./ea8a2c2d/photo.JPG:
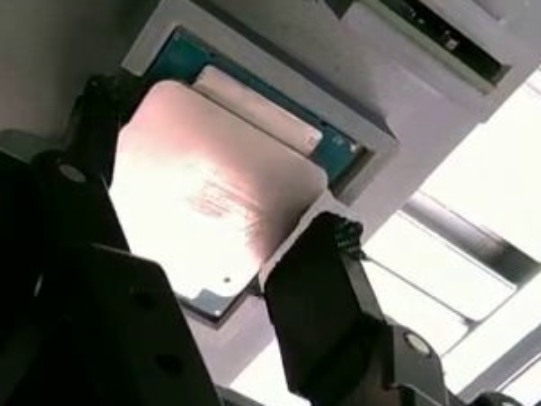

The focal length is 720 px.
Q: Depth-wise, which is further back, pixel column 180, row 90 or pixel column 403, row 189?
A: Pixel column 403, row 189
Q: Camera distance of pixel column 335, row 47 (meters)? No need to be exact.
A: 0.15 metres
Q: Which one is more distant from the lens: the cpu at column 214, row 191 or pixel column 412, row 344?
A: The cpu at column 214, row 191
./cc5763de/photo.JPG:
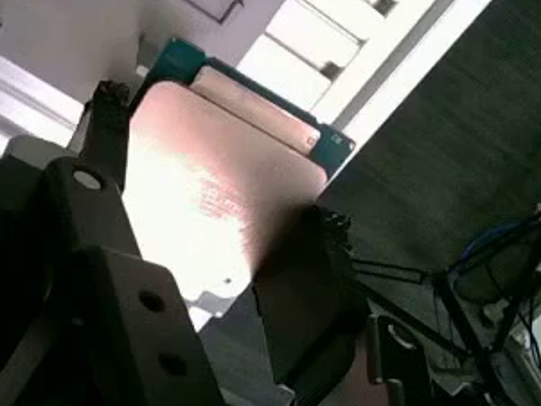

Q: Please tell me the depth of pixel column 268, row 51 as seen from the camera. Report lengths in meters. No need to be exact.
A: 0.37 metres
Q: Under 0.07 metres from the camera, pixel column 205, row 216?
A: No
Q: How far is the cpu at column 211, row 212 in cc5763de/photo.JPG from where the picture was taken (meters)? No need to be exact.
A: 0.15 metres
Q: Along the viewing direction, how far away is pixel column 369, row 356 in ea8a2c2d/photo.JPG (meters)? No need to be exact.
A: 0.12 metres
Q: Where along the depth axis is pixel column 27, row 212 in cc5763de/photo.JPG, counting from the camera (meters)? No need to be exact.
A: 0.10 metres
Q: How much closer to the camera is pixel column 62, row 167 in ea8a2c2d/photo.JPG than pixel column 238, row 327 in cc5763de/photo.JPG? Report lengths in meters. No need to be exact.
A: 1.43 metres
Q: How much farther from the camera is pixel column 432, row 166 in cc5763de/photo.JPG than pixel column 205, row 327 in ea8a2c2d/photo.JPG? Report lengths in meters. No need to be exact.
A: 1.22 metres
